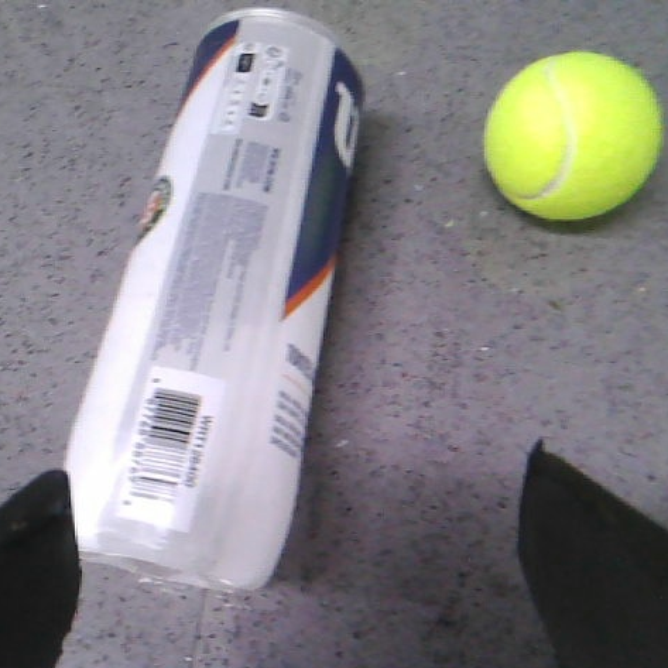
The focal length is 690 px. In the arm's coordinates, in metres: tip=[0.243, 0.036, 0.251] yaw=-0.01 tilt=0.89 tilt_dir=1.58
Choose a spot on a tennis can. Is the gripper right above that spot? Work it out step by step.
Tennis can: at (184, 452)
Spot straight below the gripper: (316, 625)
Offset right in the image ≈ -0.035 m
Offset up in the image ≈ 0.037 m
Image right, in the arm's axes = (cos(yaw), sin(yaw)) = (cos(-0.01), sin(-0.01)) = (1.000, -0.010)
Image up, in the arm's axes = (-sin(yaw), cos(yaw)) = (0.010, 1.000)
Move = offset right × image right + offset up × image up = -0.035 × (1.000, -0.010) + 0.037 × (0.010, 1.000) = (-0.035, 0.037) m
Goal = tip + move = (0.243, 0.036) + (-0.035, 0.037) = (0.208, 0.073) m
Length of the move = √((-0.035)² + 0.037²) = 0.051 m
Lined up (within 0.02 m)? 0.051 ≥ 0.02, so no
